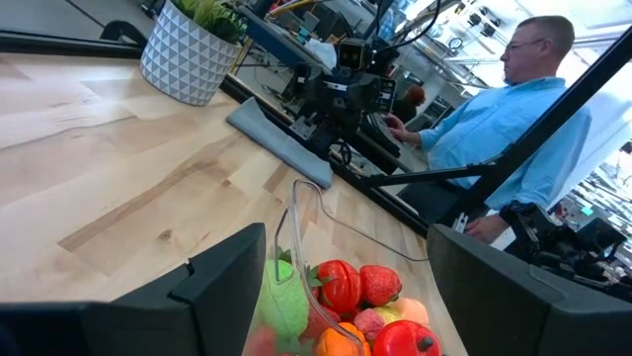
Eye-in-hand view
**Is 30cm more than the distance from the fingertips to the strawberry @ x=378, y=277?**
Yes

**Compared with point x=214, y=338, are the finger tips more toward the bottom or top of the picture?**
Top

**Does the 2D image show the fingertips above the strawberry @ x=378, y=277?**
Yes

